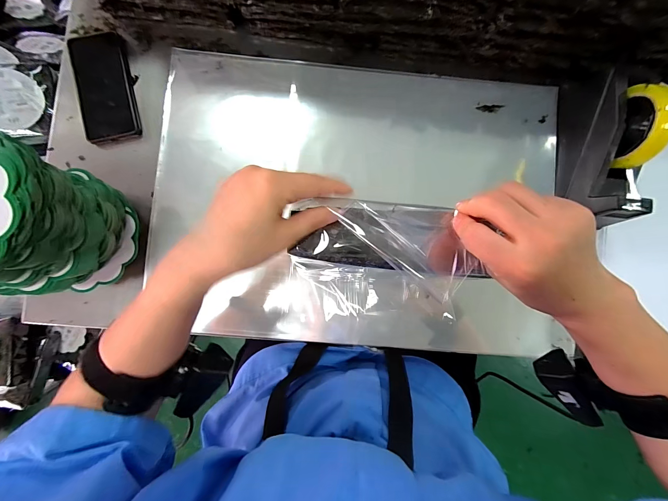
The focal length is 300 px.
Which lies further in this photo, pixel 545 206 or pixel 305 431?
pixel 305 431

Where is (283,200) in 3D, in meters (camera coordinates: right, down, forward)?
(-0.036, -0.036, 0.211)

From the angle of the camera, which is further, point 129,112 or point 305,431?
point 129,112

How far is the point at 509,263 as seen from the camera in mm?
198

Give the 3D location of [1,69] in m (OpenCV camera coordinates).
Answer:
(-0.814, -0.445, 0.725)

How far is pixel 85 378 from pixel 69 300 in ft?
0.921

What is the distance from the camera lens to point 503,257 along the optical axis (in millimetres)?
200

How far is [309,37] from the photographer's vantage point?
46.4 cm

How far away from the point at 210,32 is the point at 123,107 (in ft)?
0.589

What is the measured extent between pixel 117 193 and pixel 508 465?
1.388 metres

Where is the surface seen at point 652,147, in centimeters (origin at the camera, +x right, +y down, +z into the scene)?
(38.5, -12.4, 35.7)

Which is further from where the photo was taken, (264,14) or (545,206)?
(264,14)

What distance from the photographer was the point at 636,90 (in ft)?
1.212

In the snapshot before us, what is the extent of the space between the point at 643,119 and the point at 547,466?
110.4cm

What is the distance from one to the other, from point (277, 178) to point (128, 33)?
47.1 cm

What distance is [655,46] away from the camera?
0.393 metres

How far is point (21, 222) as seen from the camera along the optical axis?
26.0 centimetres

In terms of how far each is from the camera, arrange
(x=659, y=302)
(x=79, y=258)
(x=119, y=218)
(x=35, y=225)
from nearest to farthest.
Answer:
(x=35, y=225)
(x=79, y=258)
(x=119, y=218)
(x=659, y=302)

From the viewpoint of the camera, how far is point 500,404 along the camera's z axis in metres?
1.087

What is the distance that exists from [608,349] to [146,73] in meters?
0.646

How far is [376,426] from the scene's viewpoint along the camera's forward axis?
12.32 inches

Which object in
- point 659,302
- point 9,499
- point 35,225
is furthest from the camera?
point 659,302

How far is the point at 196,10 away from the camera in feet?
1.436
